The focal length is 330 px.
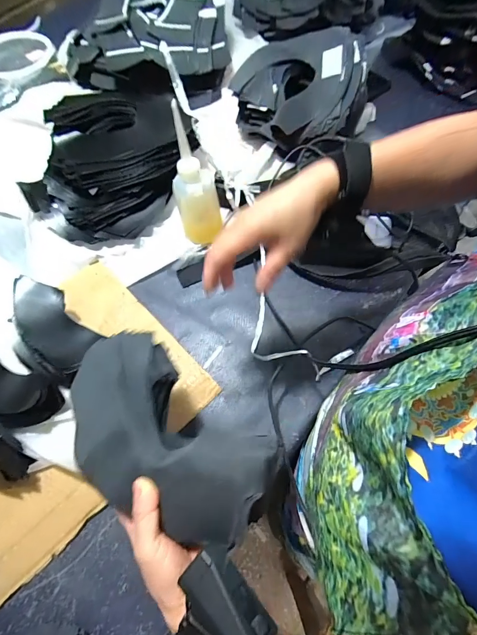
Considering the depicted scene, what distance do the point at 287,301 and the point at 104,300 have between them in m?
0.26

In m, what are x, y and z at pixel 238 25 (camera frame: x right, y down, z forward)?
(0.004, -0.609, 0.744)

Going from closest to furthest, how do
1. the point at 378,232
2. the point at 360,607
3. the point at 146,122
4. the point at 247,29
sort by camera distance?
1. the point at 360,607
2. the point at 378,232
3. the point at 146,122
4. the point at 247,29

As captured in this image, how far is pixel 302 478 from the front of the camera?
1.240 ft

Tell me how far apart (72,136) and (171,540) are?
554 millimetres

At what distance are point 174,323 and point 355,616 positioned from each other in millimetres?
381

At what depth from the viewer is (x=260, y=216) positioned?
0.28m

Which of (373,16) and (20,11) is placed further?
(20,11)

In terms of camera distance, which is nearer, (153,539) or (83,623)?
(153,539)

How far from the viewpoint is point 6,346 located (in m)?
0.45

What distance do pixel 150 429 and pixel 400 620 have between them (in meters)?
0.22

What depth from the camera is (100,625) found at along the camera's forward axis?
330 mm

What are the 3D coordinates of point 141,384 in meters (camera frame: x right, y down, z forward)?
(-0.088, 0.064, 0.310)

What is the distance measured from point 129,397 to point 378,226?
0.38 metres

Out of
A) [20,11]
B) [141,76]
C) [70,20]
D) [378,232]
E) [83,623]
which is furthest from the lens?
[20,11]

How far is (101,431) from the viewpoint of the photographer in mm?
286

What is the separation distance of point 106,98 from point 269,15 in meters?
0.41

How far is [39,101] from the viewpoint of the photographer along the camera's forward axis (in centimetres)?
67.0

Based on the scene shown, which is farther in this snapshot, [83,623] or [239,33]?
[239,33]

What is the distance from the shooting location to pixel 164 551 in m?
0.24

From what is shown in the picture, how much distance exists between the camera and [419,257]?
45.5cm

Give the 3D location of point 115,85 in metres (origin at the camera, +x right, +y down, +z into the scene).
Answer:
(-0.226, -0.430, 0.670)

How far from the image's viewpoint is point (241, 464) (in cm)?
25.9
